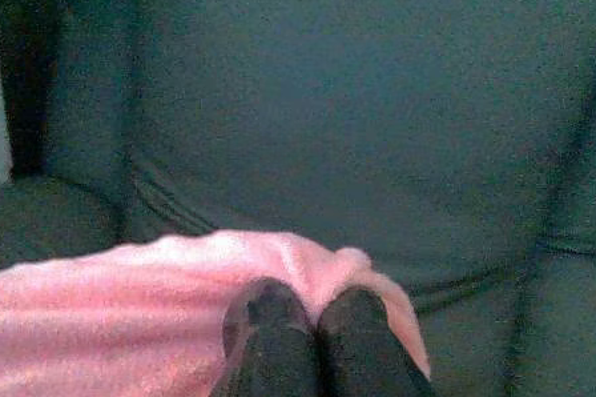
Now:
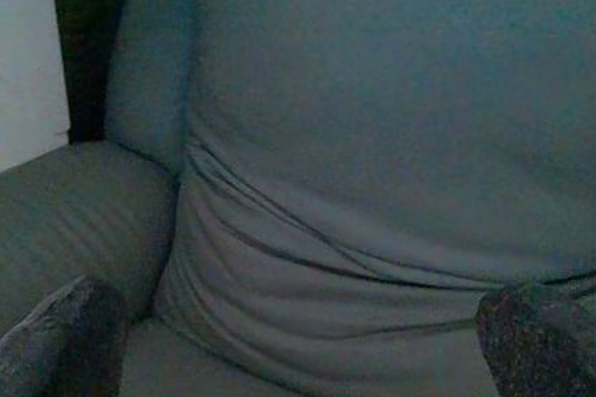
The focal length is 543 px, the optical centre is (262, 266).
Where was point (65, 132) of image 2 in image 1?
[8, 170]
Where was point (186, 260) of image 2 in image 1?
hidden
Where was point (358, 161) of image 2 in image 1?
[287, 189]
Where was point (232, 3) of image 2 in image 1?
[169, 56]
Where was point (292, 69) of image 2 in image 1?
[226, 114]
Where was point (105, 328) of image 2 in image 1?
on the gripper
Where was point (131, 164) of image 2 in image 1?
[73, 196]
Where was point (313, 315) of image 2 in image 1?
hidden
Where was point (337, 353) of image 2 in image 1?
hidden
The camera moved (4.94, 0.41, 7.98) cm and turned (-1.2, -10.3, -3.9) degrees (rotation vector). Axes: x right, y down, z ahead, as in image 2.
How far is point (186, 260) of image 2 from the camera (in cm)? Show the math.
Same point in image 1: hidden, so can't triangulate
Estimated depth ~ 59.0 cm
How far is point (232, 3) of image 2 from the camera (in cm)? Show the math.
Same point in image 1: (169, 56)
Lens distortion: small
Corrected for the turn = (169, 56) rotated by (1.2, 10.3, 3.9) degrees = (282, 43)
Parallax in x = 282 - 232 = 50 px
Pixels from centre = 282 - 262 = 20 px
Depth = (focal length * move right - pixels from centre * move ahead) / parallax = (543 * 4.94 - 20 * 7.98) / 50 = (2682.42 - 159.6) / 50 = 2522.82 / 50 = 50.5 cm
